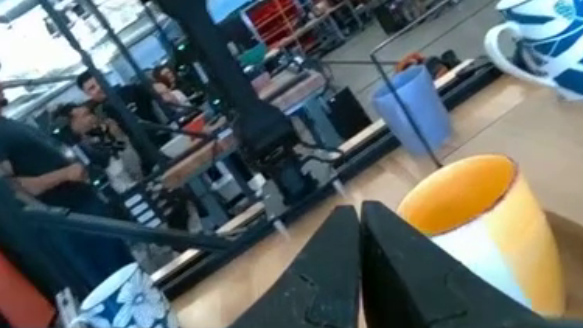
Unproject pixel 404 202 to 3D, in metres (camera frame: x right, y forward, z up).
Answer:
(0.079, 0.352, -0.027)

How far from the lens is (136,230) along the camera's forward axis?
0.769 metres

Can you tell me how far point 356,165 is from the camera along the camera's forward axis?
2.584ft

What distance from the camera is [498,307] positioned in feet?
0.207

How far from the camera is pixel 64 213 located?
0.761 meters

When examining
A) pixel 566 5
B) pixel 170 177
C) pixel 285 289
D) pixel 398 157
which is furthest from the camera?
pixel 170 177

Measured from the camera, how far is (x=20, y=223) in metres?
0.740

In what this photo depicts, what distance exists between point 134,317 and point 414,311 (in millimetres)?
597

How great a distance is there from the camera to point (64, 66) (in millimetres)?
4787

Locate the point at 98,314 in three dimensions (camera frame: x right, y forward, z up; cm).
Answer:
(-22.2, 59.7, -17.3)

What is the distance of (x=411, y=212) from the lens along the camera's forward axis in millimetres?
347

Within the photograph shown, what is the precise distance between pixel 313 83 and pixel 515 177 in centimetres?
190.9

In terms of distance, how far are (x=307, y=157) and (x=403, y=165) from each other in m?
0.163

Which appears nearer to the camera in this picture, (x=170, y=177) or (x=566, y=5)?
(x=566, y=5)

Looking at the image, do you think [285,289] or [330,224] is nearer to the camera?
[285,289]

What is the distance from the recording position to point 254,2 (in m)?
5.049

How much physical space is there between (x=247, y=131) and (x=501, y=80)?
405 millimetres

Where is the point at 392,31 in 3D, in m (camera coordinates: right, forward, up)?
(1.064, 5.229, 1.389)

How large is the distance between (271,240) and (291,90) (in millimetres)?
1487

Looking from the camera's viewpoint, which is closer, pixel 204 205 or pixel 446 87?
pixel 446 87

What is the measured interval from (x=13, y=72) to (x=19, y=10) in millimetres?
579

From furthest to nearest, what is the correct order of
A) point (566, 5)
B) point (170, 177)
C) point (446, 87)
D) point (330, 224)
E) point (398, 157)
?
point (170, 177), point (446, 87), point (398, 157), point (566, 5), point (330, 224)

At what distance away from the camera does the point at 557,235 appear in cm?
39.0
